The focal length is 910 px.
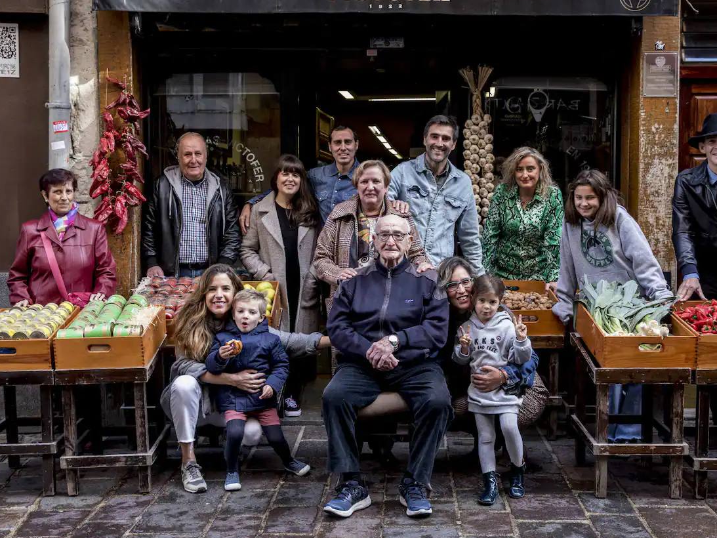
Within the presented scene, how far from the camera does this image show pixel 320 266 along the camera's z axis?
6.49 meters

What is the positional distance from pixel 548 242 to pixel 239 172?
116 inches

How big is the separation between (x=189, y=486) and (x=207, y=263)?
2.28 meters

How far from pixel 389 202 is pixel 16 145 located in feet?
10.4

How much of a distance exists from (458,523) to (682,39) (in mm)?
4817

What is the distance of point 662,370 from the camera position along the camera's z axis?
17.7 ft

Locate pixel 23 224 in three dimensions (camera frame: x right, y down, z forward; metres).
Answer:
(-2.37, -0.31, 6.52)

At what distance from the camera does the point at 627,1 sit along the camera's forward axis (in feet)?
22.7

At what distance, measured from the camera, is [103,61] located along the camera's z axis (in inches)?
296

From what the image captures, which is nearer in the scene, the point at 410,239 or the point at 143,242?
the point at 410,239

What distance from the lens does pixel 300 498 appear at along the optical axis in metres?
5.51

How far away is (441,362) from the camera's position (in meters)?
5.79

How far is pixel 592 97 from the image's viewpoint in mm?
8148

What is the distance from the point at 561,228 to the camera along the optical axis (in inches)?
272

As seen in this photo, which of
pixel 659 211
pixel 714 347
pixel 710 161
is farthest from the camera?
pixel 659 211

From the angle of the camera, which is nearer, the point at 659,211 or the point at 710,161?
the point at 710,161

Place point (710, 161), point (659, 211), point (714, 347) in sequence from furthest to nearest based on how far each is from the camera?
point (659, 211) > point (710, 161) > point (714, 347)

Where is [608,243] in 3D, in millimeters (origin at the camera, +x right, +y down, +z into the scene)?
(1695, -176, 6177)

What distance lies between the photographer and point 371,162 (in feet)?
20.6

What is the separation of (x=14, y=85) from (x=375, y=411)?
13.5ft

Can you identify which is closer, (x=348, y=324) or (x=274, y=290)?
(x=348, y=324)

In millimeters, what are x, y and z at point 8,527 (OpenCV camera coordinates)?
(-1948, 1442, 5136)

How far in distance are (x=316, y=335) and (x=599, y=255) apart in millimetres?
2012
